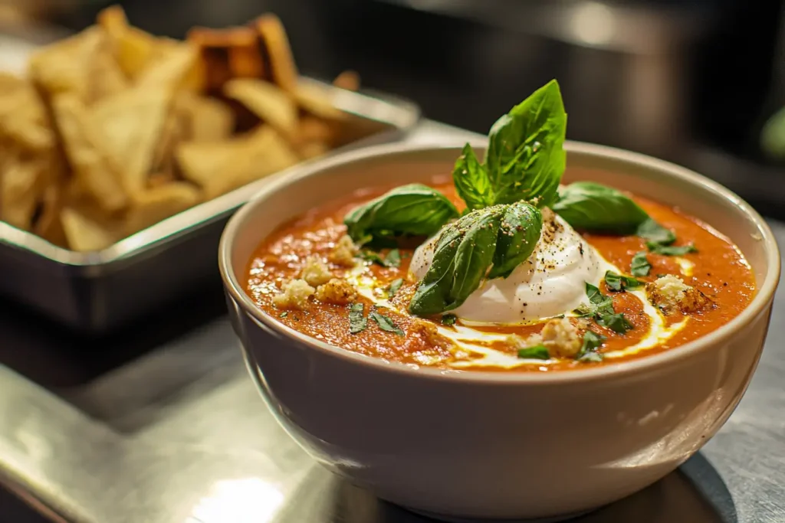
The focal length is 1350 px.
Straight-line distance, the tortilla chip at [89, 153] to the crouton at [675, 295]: 273 millimetres.
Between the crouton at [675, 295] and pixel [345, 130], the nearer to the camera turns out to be the crouton at [675, 295].
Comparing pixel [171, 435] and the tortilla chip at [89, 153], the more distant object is the tortilla chip at [89, 153].
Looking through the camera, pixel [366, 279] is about 404 millimetres away.
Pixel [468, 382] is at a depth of 329 millimetres.
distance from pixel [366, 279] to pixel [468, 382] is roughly 83 millimetres
